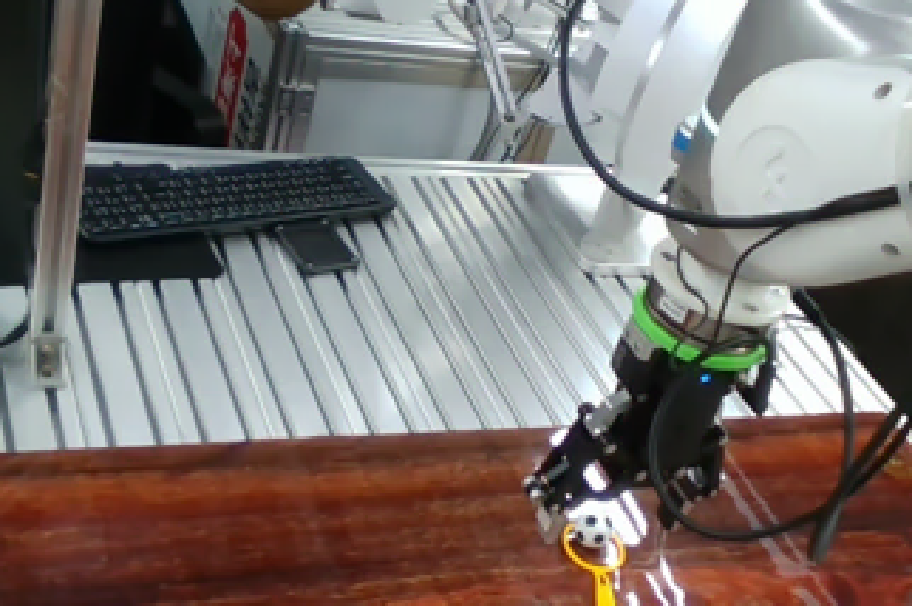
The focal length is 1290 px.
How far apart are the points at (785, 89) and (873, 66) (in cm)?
3.7
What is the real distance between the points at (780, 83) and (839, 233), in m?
0.071
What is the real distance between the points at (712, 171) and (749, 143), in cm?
2.9
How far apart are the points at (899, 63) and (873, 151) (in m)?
0.045
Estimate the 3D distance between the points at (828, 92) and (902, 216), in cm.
6.2
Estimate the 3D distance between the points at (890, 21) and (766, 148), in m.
0.111
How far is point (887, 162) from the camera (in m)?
0.512
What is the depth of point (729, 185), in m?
0.576
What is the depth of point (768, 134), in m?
0.553
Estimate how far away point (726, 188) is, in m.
0.578
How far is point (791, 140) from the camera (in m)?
0.544
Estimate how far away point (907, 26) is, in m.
0.605
